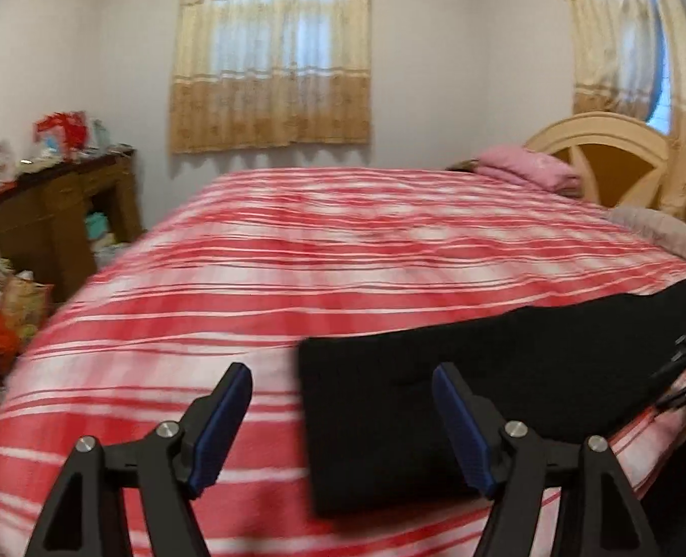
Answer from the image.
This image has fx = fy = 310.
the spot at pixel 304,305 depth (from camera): 29.0 cm
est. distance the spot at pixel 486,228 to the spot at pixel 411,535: 60.3 cm
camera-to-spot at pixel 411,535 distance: 10.6 cm
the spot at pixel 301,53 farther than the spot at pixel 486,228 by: 117.0 cm
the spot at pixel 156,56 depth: 152.3 cm
